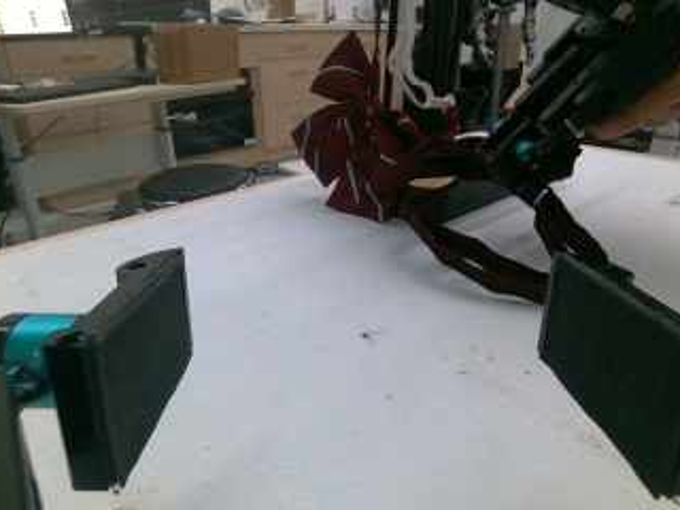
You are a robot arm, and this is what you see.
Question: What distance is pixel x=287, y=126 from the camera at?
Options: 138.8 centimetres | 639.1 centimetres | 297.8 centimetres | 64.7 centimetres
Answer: 297.8 centimetres

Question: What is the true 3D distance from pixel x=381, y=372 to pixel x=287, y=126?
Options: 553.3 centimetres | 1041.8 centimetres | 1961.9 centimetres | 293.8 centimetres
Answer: 293.8 centimetres

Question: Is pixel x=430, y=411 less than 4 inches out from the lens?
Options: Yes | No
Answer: No

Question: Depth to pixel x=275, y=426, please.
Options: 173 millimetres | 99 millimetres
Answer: 173 millimetres

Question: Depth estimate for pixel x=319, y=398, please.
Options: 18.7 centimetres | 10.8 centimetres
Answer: 18.7 centimetres

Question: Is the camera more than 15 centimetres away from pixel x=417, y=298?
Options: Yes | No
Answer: Yes

